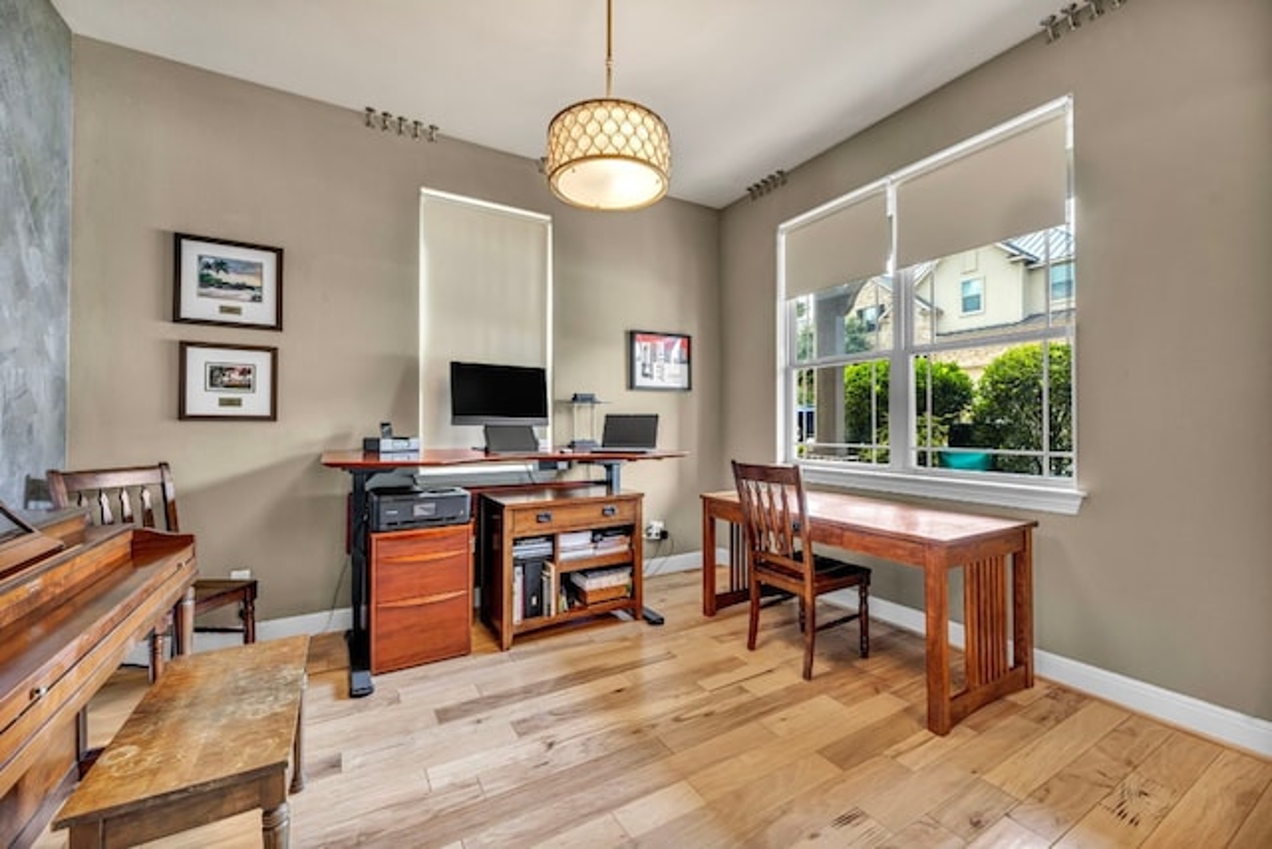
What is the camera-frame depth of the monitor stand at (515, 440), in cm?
300.2
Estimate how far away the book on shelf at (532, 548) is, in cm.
286.7
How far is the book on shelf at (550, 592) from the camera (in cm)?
286.4
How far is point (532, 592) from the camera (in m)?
2.846
